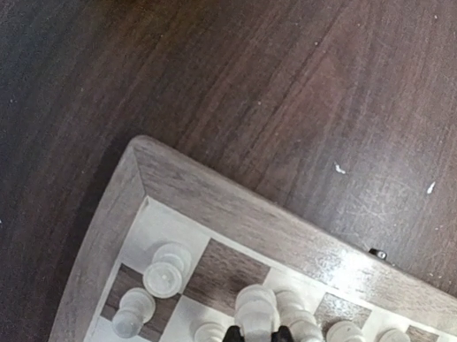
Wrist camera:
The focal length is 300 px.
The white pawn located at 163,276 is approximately 1.2 cm in width.
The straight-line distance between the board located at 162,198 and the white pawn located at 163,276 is 4.0 cm.
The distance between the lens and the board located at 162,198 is 12.5 cm.
